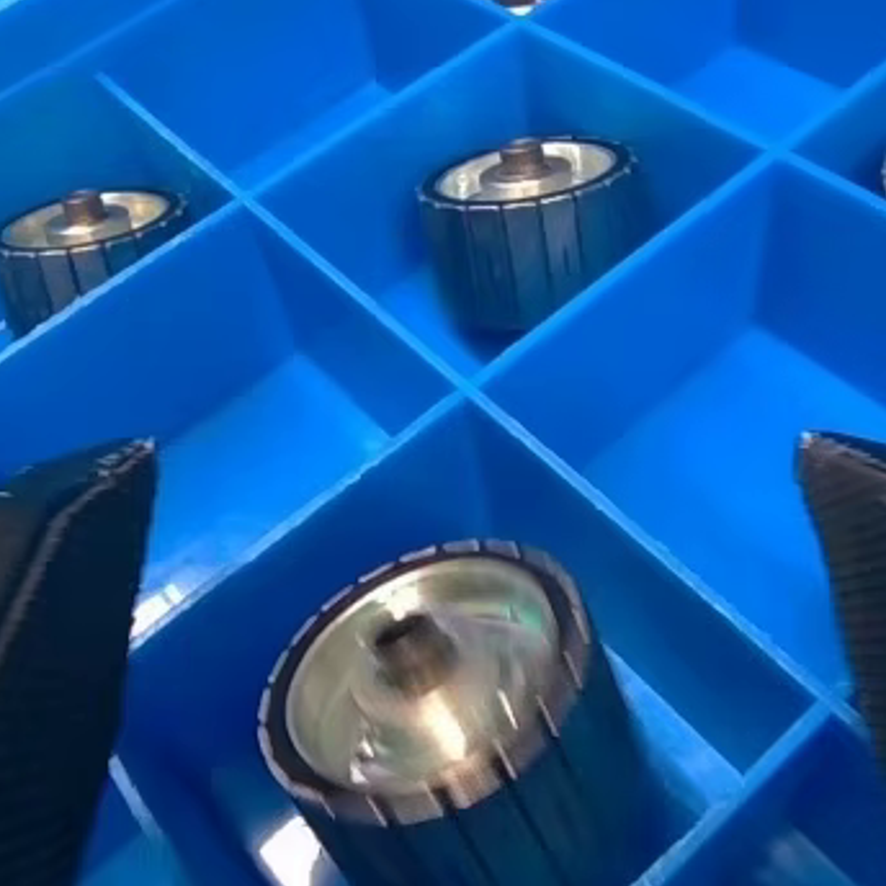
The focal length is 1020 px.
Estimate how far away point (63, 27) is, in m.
0.17
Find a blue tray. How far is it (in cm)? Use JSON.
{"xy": [305, 109], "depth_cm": 20.9}
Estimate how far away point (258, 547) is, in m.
0.12
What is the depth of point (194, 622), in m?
0.12
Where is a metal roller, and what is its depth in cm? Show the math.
Position in the image: (446, 730)
Endpoints: (315, 830), (614, 680)
Size in pixels = sqrt((614 - 315)**2 + (830 - 680)**2) = 335 px
Physical size ~ 3.5 cm
Depth = focal length * physical size / size in pixels = 1020 * 3.5 / 335 = 10.7 cm
